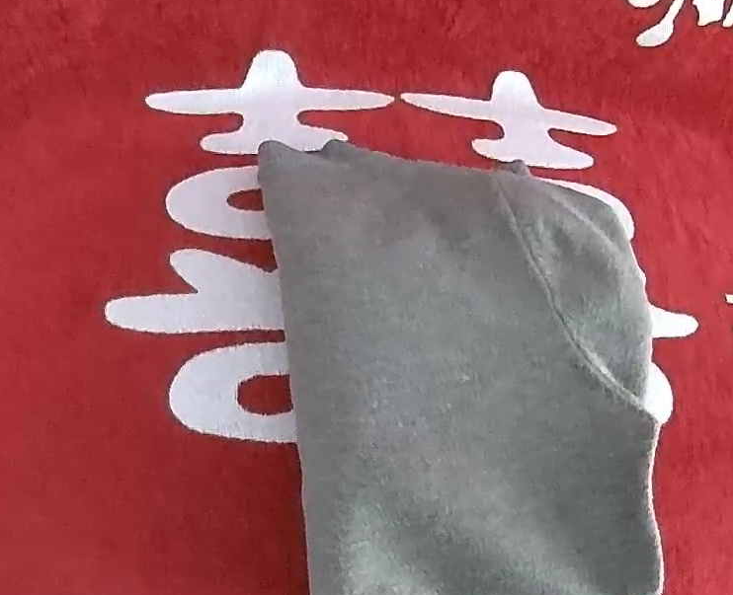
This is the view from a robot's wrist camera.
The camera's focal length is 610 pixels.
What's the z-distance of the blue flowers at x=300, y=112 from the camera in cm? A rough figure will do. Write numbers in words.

not in the image

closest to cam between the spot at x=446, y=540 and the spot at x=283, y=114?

the spot at x=446, y=540

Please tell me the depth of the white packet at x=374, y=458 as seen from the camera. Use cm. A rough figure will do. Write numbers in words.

not in the image

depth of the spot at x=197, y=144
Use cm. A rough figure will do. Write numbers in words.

forty-one centimetres

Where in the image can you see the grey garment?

x=468, y=399

